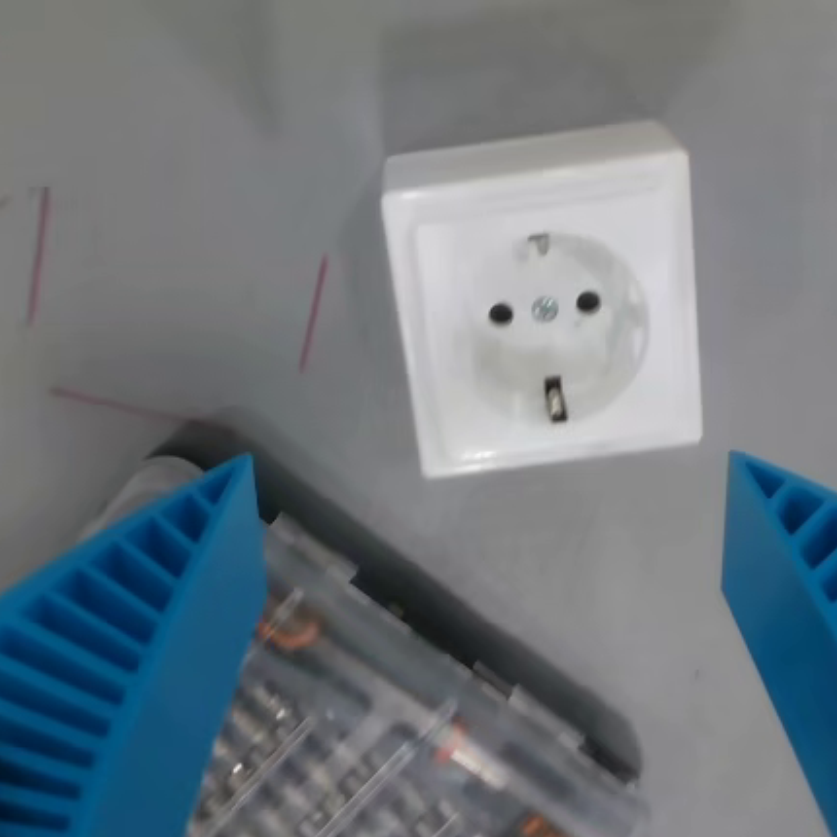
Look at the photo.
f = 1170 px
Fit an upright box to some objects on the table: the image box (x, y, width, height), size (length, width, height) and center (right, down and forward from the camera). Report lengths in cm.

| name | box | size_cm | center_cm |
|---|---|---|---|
| white power socket | [383, 123, 318, 354] | [6.2, 5.9, 5.0] | [2.7, -2.9, 26.1] |

